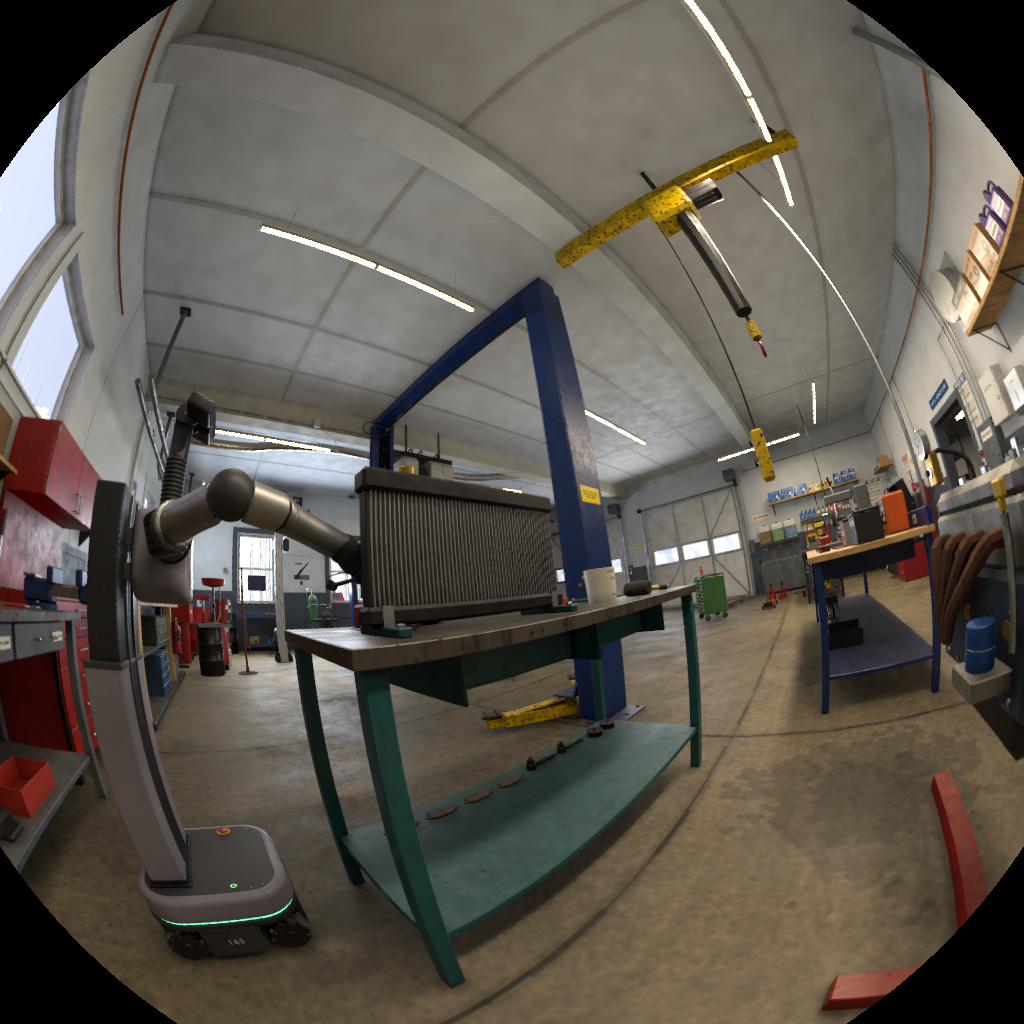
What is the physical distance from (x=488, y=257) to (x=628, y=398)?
3622mm

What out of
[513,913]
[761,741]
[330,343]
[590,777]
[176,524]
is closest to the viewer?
[176,524]

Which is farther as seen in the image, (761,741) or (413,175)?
(413,175)

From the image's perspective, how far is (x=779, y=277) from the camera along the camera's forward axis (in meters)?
2.812

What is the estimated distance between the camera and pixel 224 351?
3.137 meters

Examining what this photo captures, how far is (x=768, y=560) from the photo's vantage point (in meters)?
7.789

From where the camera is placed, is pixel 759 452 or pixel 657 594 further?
pixel 759 452

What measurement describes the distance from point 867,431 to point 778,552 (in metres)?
4.030

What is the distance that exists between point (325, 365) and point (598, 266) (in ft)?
11.003

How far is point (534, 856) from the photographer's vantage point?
0.671 metres

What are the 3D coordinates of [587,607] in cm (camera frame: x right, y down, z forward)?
(23.0, 29.1, 108.3)

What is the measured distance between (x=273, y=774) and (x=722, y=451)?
1040.8cm

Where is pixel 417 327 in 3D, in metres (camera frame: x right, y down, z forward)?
(-1.044, -2.039, 3.635)

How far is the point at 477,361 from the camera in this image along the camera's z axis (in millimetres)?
4422

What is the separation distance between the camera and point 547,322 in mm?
2891

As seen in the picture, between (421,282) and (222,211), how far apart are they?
6.315ft

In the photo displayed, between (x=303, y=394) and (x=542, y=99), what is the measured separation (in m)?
4.540

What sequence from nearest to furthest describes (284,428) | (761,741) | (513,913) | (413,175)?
(513,913)
(761,741)
(413,175)
(284,428)

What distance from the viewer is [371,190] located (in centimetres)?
190.0

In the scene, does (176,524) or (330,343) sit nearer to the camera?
(176,524)

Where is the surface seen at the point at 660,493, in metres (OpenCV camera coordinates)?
(4.406, -0.549, 10.329)

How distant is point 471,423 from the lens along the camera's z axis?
240.06 inches

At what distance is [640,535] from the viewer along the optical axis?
10.697 m
